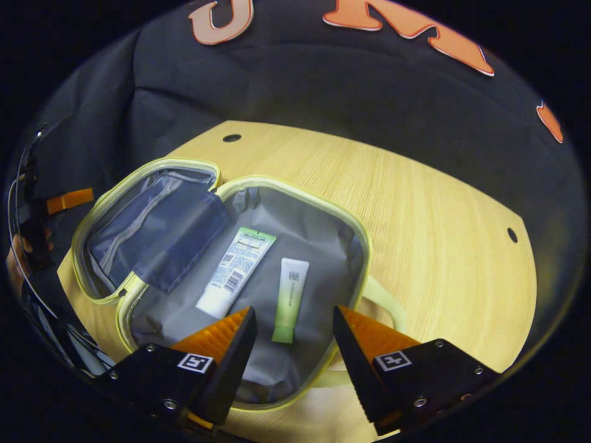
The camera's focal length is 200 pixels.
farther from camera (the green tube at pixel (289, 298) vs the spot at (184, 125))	the spot at (184, 125)
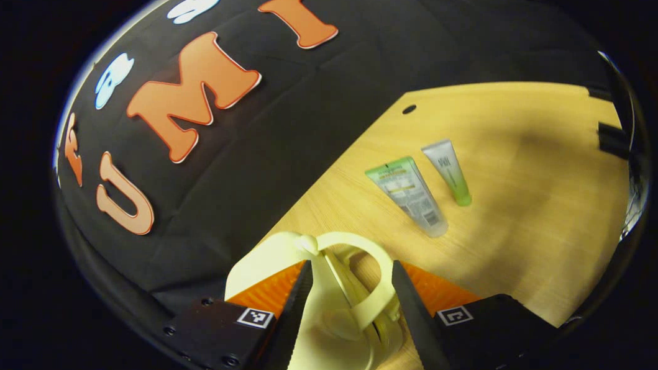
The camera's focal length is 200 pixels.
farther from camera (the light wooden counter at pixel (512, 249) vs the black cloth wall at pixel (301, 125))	the black cloth wall
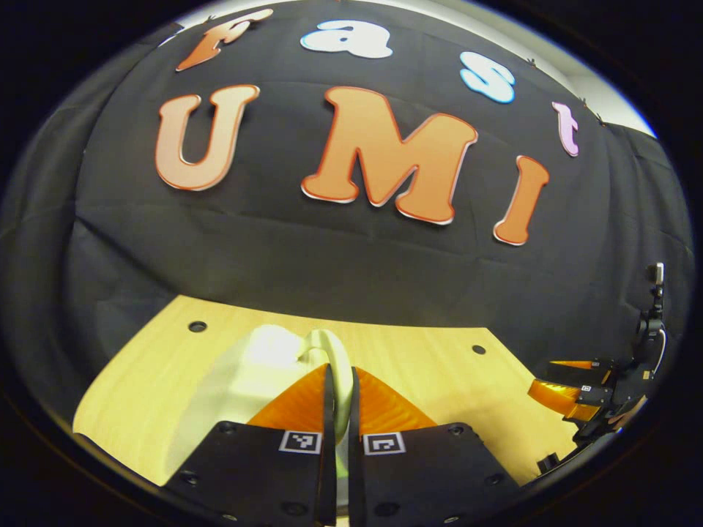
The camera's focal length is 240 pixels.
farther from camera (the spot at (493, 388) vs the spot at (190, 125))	the spot at (493, 388)
